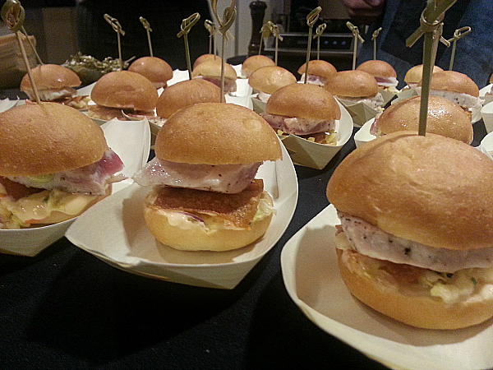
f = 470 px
1. For my lab report, what is the width of the slider sandwich at (209, 178)? (in mm) No need to be exact.
62 millimetres.
2. distance camera the paper food tray at (171, 263)
(in mm) No need to be exact.
226 millimetres.
3. Let me know the depth of the slider sandwich at (209, 178). (in mm) No need to be exact.
230 millimetres.
4. Whats the length of the mini burger bun at (201, 234)
(in mm) No need to be exact.
55 millimetres.
